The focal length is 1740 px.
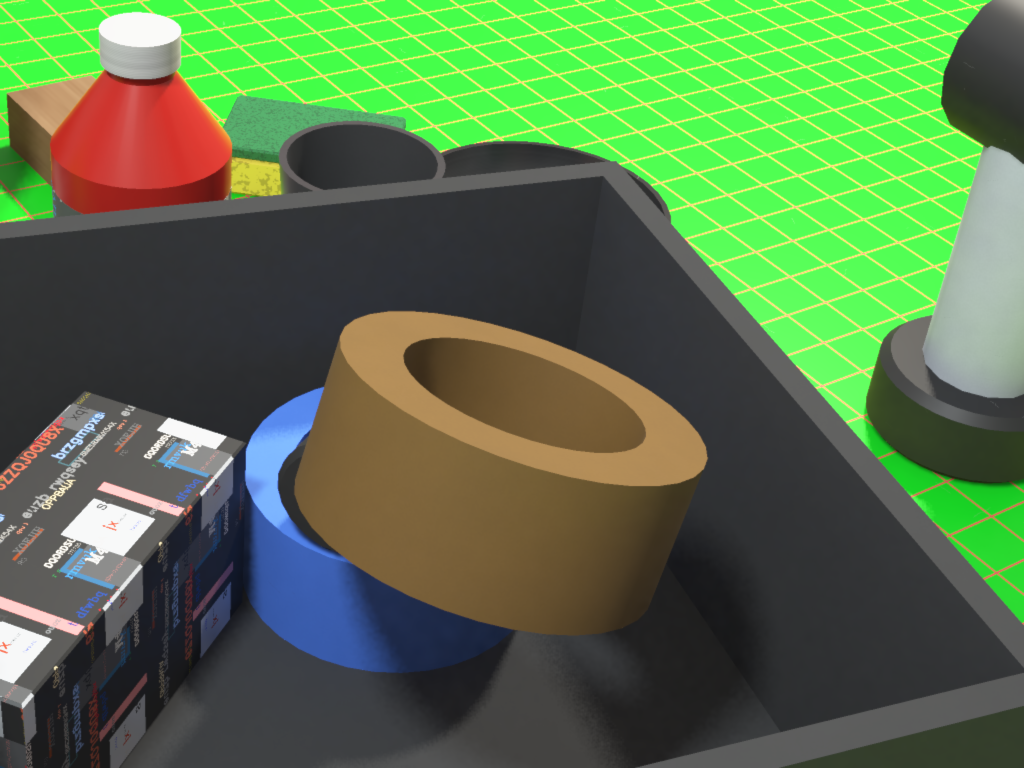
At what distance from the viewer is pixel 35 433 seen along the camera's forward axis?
645 mm

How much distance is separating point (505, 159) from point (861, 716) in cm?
47.0

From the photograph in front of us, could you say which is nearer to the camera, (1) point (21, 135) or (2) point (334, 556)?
(2) point (334, 556)

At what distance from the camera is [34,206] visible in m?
0.841

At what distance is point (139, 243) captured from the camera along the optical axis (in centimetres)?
61.5

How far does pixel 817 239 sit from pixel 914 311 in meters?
0.073

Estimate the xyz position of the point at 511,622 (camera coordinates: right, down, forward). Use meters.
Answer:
(0.000, 0.066, 0.478)

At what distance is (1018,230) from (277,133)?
0.373 m

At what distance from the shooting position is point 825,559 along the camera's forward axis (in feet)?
1.846

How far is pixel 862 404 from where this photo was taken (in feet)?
2.562

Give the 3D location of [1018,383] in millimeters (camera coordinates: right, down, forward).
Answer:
(213, 0, 731)

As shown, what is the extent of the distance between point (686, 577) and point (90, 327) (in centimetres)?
24.0

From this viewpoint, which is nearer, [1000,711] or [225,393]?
[1000,711]

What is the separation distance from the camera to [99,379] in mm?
642

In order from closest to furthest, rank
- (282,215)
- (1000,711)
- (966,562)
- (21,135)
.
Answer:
(1000,711) → (966,562) → (282,215) → (21,135)

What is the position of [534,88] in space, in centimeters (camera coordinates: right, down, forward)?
(1.3, -17.1, 100.6)

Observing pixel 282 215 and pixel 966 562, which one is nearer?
pixel 966 562

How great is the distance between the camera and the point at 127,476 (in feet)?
1.851

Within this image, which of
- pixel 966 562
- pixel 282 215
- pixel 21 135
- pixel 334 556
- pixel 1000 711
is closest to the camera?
pixel 1000 711

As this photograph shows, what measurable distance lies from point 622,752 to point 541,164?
0.367 m

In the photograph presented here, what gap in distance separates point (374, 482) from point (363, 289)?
198 millimetres

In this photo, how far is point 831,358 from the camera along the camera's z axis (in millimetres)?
809

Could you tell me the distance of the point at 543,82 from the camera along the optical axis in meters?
1.014
